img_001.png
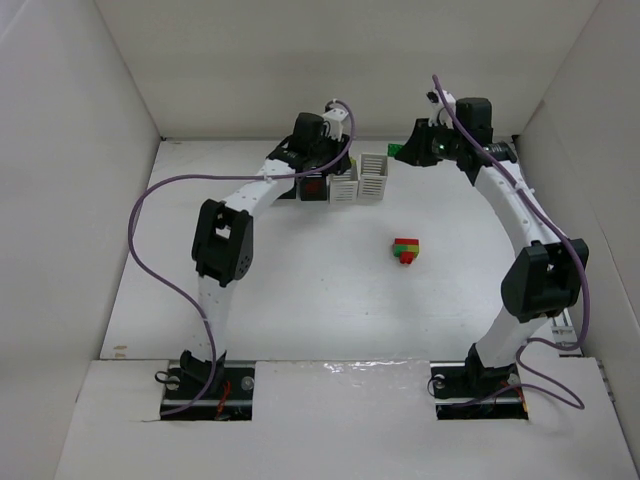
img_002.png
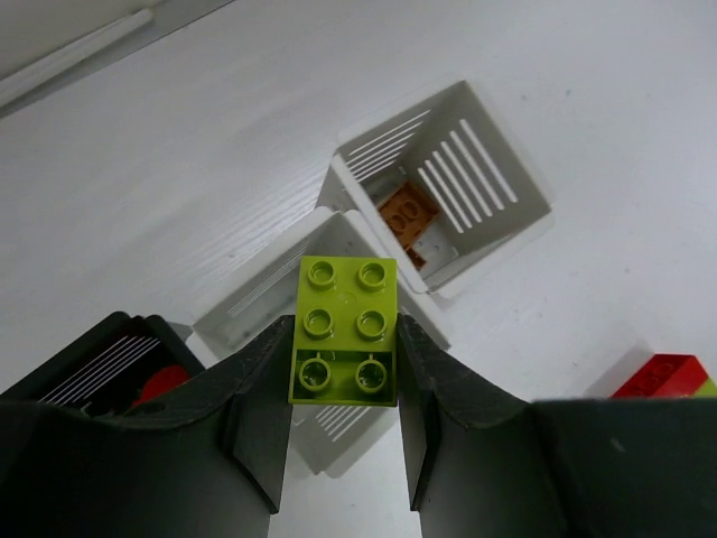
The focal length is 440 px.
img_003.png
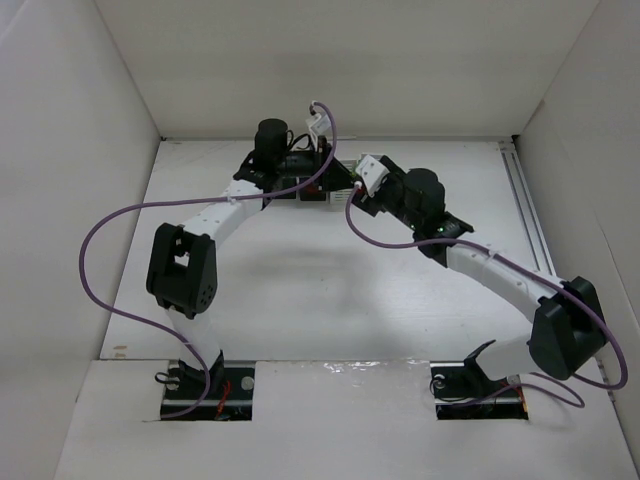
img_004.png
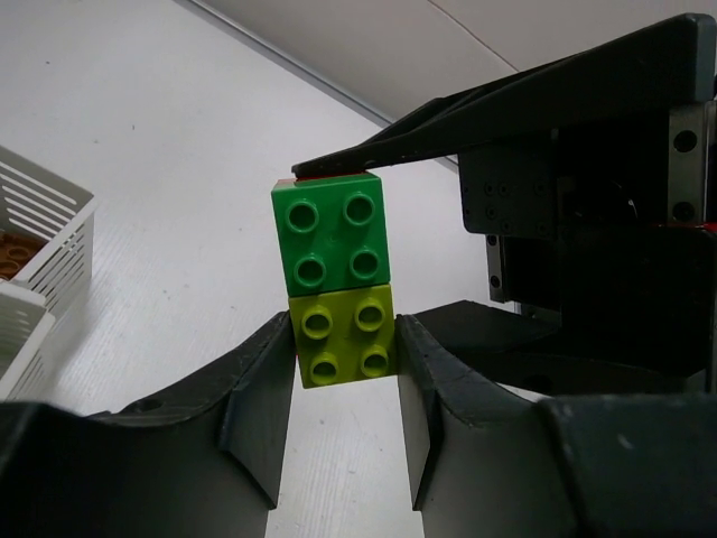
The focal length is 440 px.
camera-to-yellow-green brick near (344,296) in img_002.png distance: 13.6 centimetres
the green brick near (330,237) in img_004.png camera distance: 12.8 centimetres
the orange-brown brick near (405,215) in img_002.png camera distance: 28.3 centimetres
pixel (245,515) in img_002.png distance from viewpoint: 8.2 centimetres
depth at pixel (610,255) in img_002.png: 33.3 centimetres
